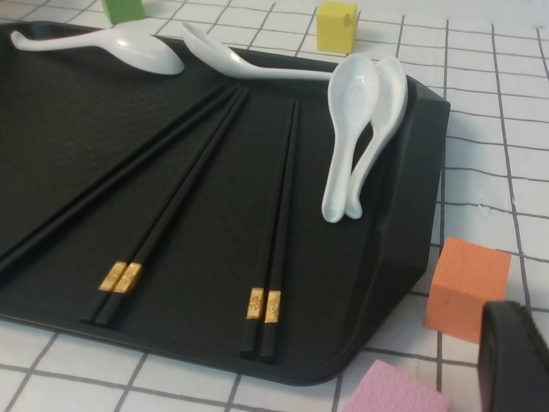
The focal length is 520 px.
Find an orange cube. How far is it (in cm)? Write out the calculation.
Position in the image: (466, 289)
Edge pixels: (454, 336), (480, 246)
Size in pixels = sqrt((480 - 454)**2 + (336 - 246)**2) = 94 px
Physical size ~ 5.0 cm
Distance from the camera = focal length * physical size / size in pixels = 520 * 5.0 / 94 = 27.7 cm
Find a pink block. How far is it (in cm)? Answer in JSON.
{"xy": [395, 392], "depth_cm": 22.2}
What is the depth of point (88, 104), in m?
0.452
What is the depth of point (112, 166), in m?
0.386
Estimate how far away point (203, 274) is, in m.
0.310
